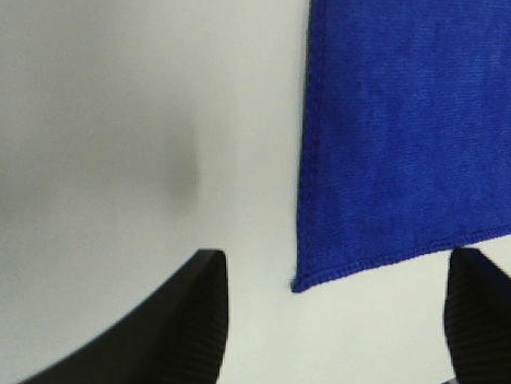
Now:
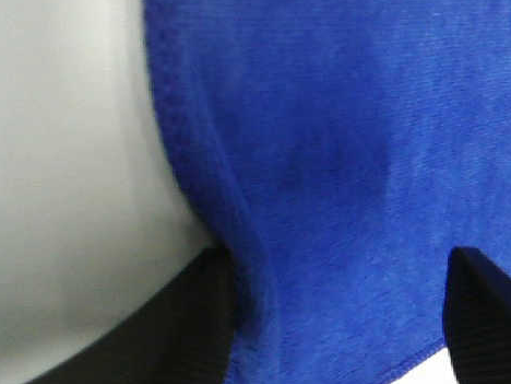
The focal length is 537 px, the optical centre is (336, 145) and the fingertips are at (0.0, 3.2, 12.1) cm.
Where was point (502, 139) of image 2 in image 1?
out of view
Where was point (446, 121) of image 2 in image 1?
out of view
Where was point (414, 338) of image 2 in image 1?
[485, 216]
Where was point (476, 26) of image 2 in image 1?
out of view
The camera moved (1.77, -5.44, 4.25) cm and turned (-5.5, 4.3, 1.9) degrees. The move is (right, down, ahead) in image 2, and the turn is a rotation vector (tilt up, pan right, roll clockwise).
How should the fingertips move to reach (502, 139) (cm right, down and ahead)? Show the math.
Match in image 1: out of view, so can't triangulate
Depth ~ 17.0 cm
Right of the camera = (x - centre x) * depth / focal length = (502 - 336) * 17.0 / 537 = 5.3 cm
Down from the camera = (y - centre y) * depth / focal length = (139 - 145) * 17.0 / 537 = -0.2 cm
From the fingertips = (right, down, depth) - fingertips = (5.3, -0.2, 17.0) - (0.0, 3.2, 12.1) = (5.3, -3.4, 4.9) cm
If I closed now, would that point be between the fingertips? no
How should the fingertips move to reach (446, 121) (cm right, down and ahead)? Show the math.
Match in image 1: out of view, so can't triangulate
Depth ~ 14.9 cm
Right of the camera = (x - centre x) * depth / focal length = (446 - 336) * 14.9 / 537 = 3.1 cm
Down from the camera = (y - centre y) * depth / focal length = (121 - 145) * 14.9 / 537 = -0.7 cm
From the fingertips = (right, down, depth) - fingertips = (3.1, -0.7, 14.9) - (0.0, 3.2, 12.1) = (3.1, -3.9, 2.8) cm
If I closed now, would that point be between the fingertips? no
